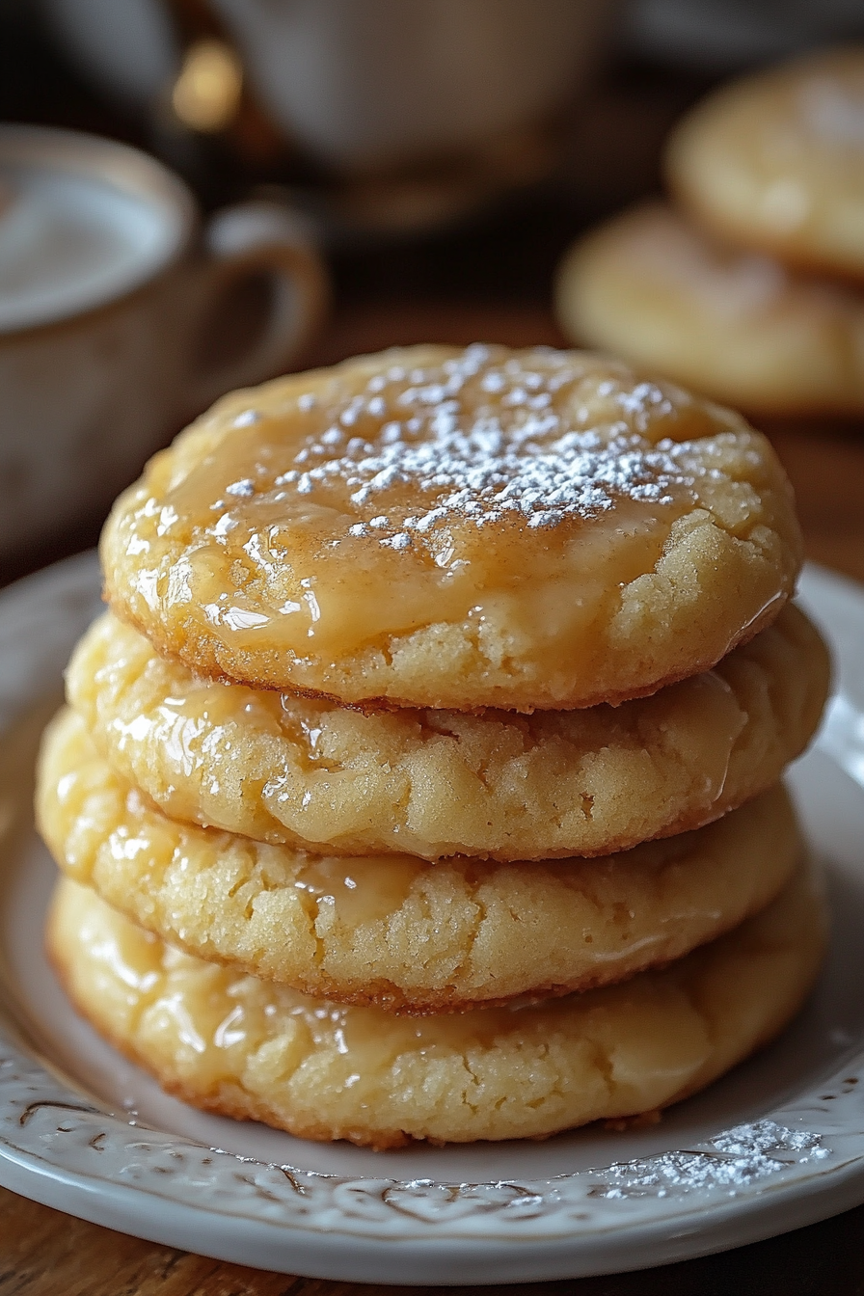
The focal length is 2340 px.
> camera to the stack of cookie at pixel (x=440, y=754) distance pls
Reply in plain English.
The distance between the lens and the stack of cookie at pixel (x=440, y=754) is 23.6 cm.
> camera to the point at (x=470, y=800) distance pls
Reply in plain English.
The distance between the lens and the point at (x=470, y=800) is 23.5 cm.
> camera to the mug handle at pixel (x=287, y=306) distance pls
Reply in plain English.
The distance between the lens and the mug handle at pixel (x=287, y=306) is 42.0 cm.
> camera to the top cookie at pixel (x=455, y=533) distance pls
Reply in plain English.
The distance between the lens and the top cookie at pixel (x=455, y=533) is 23.9 cm.
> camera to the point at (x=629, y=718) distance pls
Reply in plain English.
The distance between the lens and the point at (x=629, y=718) is 24.5 cm.
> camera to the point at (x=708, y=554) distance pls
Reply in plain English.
The distance between the lens and the point at (x=708, y=554) is 24.1 cm.
